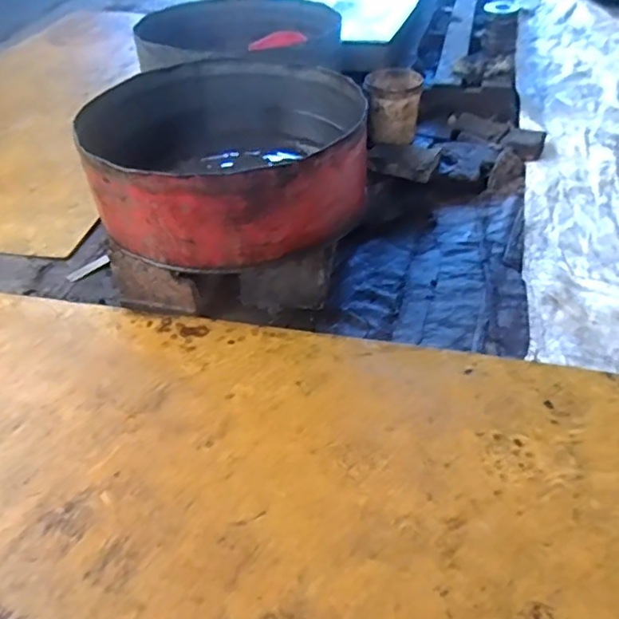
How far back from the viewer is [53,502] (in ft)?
3.008

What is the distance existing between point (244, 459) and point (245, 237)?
0.372m

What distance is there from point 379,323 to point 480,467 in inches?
14.26

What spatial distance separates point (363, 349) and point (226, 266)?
314 mm

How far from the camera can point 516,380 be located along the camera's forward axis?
107.4cm

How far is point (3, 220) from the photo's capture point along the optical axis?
1.496 metres

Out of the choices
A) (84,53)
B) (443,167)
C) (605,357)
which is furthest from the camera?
(84,53)

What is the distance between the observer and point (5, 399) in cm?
106.3

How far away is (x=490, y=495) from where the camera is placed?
910 millimetres

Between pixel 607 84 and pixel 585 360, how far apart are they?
1338mm

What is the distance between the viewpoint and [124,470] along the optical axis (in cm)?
95.5

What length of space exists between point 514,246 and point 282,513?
84.1cm

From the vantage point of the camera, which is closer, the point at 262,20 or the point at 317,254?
the point at 317,254

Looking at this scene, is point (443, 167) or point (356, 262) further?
point (443, 167)

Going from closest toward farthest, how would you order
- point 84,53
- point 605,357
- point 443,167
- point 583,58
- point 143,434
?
point 143,434 → point 605,357 → point 443,167 → point 583,58 → point 84,53

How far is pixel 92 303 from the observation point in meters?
1.254

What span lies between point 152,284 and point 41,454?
0.388m

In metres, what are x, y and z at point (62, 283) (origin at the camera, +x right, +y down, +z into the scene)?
(-0.555, -0.058, 1.318)

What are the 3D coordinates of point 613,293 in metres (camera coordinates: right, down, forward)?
(0.650, -0.033, 1.256)

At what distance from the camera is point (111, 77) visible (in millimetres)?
2262

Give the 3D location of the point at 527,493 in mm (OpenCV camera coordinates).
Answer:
(338, 285, 910)

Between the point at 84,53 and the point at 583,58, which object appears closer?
the point at 583,58

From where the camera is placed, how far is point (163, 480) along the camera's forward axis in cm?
94.6
